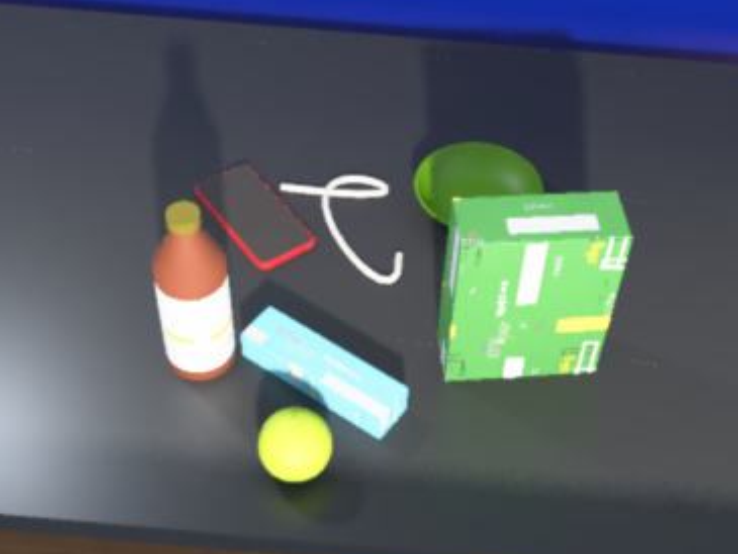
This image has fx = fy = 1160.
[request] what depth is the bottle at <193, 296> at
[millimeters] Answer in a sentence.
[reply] In camera coordinates, the bottle at <193, 296> has a depth of 1057mm.
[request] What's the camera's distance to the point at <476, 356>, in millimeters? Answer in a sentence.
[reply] The z-distance from the camera to the point at <476, 356> is 1133mm.
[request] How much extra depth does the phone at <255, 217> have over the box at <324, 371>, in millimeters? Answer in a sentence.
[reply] Along the optical axis, the phone at <255, 217> is offset behind the box at <324, 371> by 171mm.
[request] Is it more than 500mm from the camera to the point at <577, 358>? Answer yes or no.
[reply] yes
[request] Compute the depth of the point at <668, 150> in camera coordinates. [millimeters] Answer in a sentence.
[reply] The distance from the camera to the point at <668, 150> is 1395mm.
